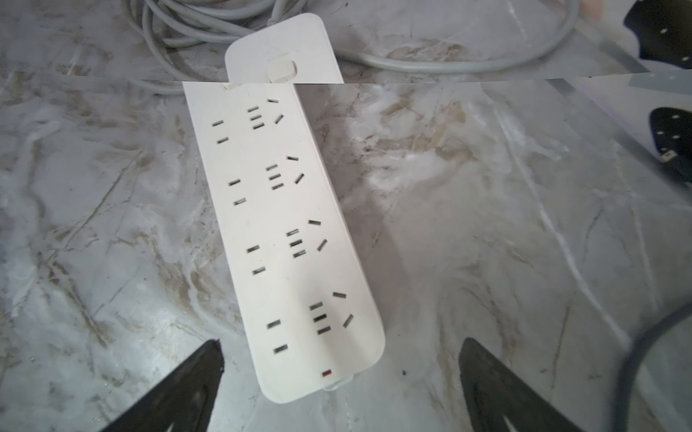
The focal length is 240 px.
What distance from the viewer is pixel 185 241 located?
0.18 meters

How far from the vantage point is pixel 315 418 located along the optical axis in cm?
14.2

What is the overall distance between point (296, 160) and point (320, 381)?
0.360 feet

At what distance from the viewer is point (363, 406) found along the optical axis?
0.14 meters

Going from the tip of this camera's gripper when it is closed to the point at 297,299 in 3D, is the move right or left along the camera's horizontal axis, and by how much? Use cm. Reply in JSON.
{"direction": "left", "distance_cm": 2.3}

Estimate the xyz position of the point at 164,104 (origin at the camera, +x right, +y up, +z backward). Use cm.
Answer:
(-15.2, 8.8, -20.9)

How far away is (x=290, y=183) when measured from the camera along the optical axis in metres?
0.14

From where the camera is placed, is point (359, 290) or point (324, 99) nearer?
point (359, 290)

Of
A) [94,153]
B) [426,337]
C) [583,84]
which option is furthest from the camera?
[94,153]

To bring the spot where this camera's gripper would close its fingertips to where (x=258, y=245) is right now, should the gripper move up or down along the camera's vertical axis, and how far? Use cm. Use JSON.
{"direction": "up", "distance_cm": 3.4}

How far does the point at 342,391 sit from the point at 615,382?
5.74 inches

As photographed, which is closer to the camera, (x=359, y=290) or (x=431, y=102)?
(x=359, y=290)

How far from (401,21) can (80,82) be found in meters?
0.30

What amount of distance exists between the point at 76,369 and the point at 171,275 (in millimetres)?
86

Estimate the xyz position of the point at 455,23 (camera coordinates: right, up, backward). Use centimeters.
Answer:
(9.1, 14.1, -19.2)

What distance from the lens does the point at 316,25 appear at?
0.17 metres

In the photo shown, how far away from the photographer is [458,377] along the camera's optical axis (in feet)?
0.45

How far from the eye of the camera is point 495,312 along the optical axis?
143 mm

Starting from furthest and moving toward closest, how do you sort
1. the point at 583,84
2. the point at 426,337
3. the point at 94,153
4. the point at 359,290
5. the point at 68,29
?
the point at 68,29
the point at 94,153
the point at 583,84
the point at 426,337
the point at 359,290

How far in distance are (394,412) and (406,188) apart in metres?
0.13

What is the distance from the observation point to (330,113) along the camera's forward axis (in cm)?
18.7

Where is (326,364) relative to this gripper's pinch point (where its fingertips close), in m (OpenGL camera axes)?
(-0.008, -0.017, -0.021)

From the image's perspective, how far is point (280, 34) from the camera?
0.550 ft

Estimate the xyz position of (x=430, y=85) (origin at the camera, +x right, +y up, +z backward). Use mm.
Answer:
(67, 91, -182)

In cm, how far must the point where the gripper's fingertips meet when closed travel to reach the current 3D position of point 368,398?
6.9

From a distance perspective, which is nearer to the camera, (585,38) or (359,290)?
(359,290)

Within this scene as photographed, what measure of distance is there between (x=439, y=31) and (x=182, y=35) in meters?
0.23
